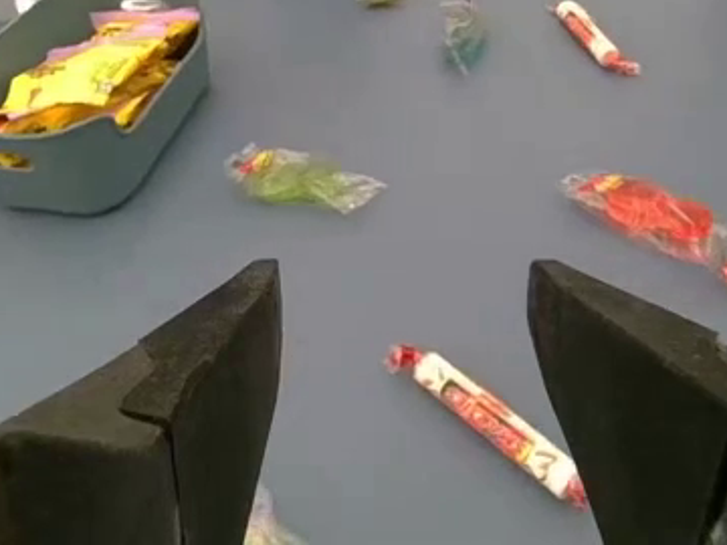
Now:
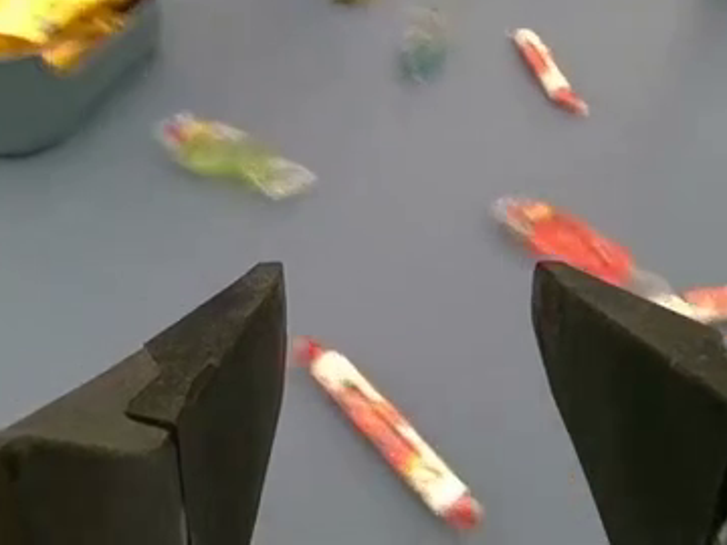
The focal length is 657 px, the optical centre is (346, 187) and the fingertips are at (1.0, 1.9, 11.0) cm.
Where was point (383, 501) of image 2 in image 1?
[500, 488]
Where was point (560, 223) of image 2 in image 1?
[633, 190]
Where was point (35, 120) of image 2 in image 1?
[113, 177]
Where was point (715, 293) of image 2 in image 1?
out of view
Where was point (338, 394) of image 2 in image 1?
[440, 392]
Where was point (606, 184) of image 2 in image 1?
[674, 143]
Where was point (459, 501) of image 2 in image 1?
[571, 483]
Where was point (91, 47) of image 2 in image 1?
[151, 98]
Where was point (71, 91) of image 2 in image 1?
[141, 144]
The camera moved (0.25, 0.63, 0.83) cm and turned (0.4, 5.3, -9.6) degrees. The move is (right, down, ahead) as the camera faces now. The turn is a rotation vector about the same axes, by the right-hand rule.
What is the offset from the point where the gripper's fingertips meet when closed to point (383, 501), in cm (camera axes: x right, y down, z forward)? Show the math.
In image 1: (500, 488)
Lens distortion: small
With the camera's turn undone = (500, 488) rotated by (-0.4, -5.3, 9.6) degrees = (386, 506)
Shift in y = 506 - 501 = 5 px, too small to triangulate
Depth ~ 20.0 cm
Right of the camera = (x - centre x) * depth / focal length = (383 - 346) * 20.0 / 657 = 1.1 cm
Down from the camera = (y - centre y) * depth / focal length = (501 - 187) * 20.0 / 657 = 9.6 cm
Offset = (right, down, depth) - fingertips = (1.1, 9.6, 20.0) - (1.0, 1.9, 11.0) = (0.1, 7.7, 9.0) cm
Is that point where the fingertips would close? no
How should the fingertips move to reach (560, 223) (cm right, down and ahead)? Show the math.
In image 1: (633, 190)
Lens distortion: small
With the camera's turn undone = (633, 190) rotated by (-0.4, -5.3, 9.6) degrees = (559, 236)
Shift in y = 236 - 223 = 13 px
Pixels from centre = 236 - 187 = 49 px
Depth = (focal length * move down - pixels from centre * move ahead) / shift = (657 * 0.63 - 49 * 0.83) / 13 = (413.91 - 40.67) / 13 = 373.24 / 13 = 28.7 cm
Right of the camera = (x - centre x) * depth / focal length = (560 - 346) * 28.7 / 657 = 9.3 cm
Down from the camera = (y - centre y) * depth / focal length = (223 - 187) * 28.7 / 657 = 1.6 cm
Offset = (right, down, depth) - fingertips = (9.3, 1.6, 28.7) - (1.0, 1.9, 11.0) = (8.3, -0.3, 17.7) cm
Is that point where the fingertips would close? no
